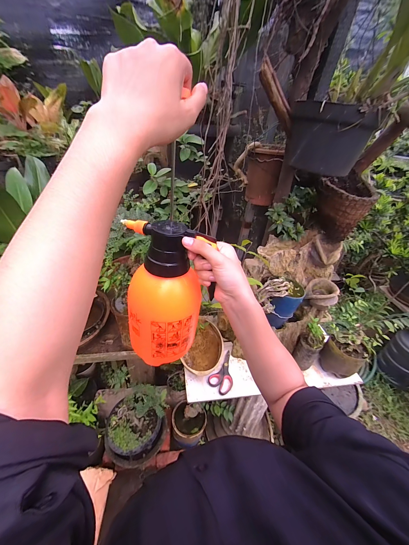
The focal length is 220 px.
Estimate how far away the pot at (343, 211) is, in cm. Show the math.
Opposite edges: (340, 177), (340, 241)
True size ≈ 19.3 cm
Apparent size = 241 - 177 = 64 px
Distance = focal length · true size / apparent size = 220 · 19.3 / 64 = 66.3 cm
